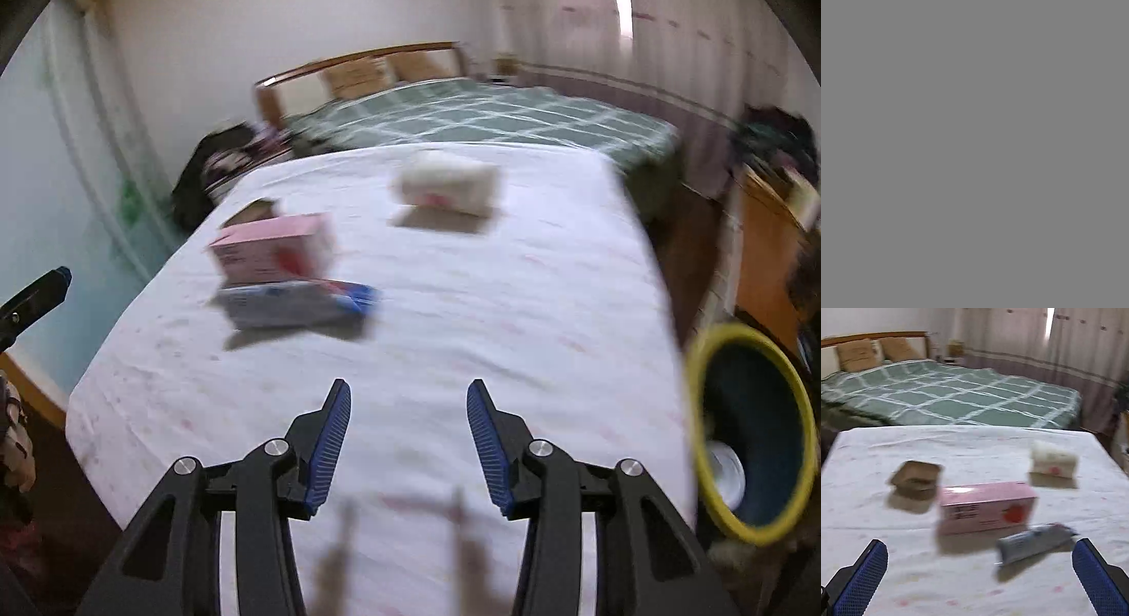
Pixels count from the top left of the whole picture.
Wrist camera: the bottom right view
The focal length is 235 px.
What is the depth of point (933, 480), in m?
0.358
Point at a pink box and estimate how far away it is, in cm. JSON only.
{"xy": [987, 509], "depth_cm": 28.3}
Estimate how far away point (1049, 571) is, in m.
0.257
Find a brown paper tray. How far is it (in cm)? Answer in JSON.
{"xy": [916, 478], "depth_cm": 37.2}
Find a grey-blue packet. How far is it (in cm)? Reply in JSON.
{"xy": [1033, 545], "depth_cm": 27.0}
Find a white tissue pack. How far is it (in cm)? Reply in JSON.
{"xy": [1054, 463], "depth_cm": 39.9}
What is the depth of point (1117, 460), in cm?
166.5
